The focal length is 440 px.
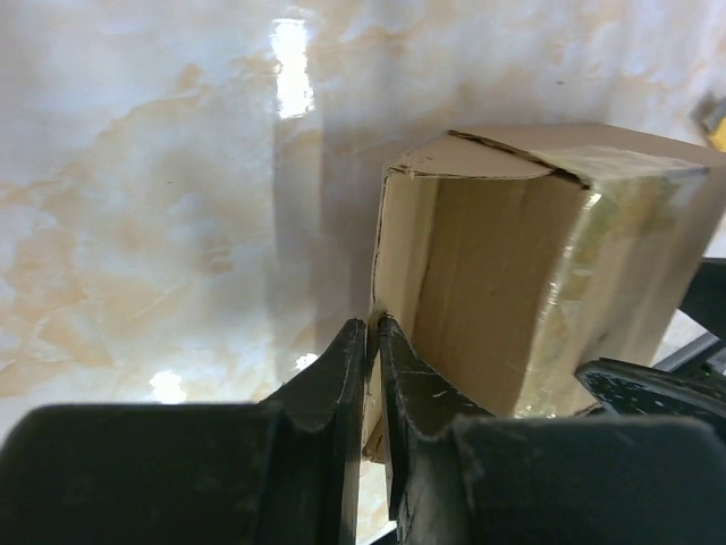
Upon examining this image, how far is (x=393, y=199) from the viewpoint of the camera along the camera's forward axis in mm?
130

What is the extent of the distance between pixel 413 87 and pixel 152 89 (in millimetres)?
79

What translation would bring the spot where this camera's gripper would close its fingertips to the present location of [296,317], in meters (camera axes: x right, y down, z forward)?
(-0.027, -0.003, 0.013)

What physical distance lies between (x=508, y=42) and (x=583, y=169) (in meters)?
0.063

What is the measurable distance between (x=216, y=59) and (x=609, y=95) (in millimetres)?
176

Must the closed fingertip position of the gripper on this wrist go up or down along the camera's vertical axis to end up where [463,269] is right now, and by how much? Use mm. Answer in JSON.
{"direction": "up", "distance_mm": 20}

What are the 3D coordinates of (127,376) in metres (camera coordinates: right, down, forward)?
(-0.075, 0.032, 0.137)

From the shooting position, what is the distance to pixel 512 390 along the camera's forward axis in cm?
15.1

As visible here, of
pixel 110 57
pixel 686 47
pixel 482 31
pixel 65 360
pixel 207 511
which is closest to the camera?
pixel 207 511

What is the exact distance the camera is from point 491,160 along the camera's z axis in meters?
0.132

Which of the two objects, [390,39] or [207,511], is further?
[390,39]

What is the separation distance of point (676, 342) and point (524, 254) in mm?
390

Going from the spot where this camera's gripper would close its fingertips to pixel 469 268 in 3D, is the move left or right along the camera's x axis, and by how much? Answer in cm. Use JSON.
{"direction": "right", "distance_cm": 3.4}

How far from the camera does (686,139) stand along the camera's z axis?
0.257 meters

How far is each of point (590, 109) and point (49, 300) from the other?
0.711ft

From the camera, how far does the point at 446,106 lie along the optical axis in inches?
6.10

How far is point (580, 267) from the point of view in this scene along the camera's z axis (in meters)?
0.133

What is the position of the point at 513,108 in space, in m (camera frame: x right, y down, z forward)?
(0.056, -0.064, 0.172)

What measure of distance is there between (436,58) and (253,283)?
0.311 feet

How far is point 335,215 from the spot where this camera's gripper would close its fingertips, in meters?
0.041

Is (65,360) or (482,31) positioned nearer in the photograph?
(65,360)

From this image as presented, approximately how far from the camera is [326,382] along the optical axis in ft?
0.300

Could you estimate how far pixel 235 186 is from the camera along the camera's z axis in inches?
5.04

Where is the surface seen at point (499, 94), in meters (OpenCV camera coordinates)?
(0.049, -0.067, 0.165)

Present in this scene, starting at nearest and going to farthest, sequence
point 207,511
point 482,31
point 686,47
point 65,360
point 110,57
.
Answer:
point 207,511
point 110,57
point 65,360
point 482,31
point 686,47

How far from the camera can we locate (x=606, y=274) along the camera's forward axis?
14.5 centimetres

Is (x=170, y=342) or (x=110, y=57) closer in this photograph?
(x=110, y=57)
